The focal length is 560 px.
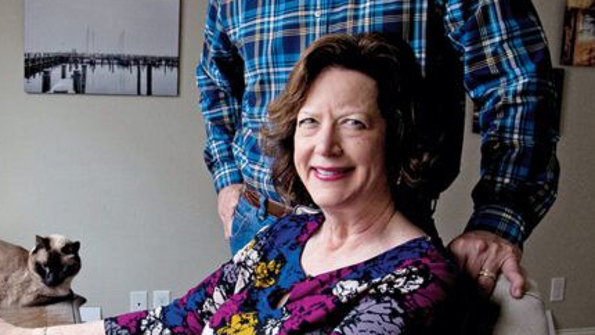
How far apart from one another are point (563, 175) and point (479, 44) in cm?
235

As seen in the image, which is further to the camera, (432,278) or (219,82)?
(219,82)

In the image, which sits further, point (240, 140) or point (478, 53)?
point (240, 140)

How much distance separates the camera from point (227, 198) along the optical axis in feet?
5.00

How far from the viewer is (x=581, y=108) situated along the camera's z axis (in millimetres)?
3326

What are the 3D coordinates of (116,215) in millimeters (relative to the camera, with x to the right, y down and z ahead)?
(-847, 220, 2506)

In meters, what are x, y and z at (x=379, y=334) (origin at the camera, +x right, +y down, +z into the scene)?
(0.10, 0.22, 0.82)

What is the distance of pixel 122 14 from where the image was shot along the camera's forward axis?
2.37 m

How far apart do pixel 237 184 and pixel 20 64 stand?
4.47 feet

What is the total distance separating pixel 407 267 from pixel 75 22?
1971mm

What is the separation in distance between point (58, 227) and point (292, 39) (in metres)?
1.62

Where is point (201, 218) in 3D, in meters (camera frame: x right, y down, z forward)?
(-0.48, 0.24, 2.66)

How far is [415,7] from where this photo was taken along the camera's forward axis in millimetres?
1267

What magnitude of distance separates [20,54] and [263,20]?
4.64ft

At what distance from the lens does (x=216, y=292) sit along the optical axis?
1.15 m

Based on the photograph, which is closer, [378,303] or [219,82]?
[378,303]

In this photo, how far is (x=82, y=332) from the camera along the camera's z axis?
110 centimetres

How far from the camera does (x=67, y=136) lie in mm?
2378

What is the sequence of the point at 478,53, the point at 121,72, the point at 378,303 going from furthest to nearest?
the point at 121,72
the point at 478,53
the point at 378,303

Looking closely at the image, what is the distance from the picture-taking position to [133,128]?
8.15 ft

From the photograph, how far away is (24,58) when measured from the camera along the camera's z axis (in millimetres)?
2255

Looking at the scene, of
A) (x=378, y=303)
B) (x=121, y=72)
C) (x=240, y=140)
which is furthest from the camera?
(x=121, y=72)

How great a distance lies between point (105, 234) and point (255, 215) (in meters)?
1.35
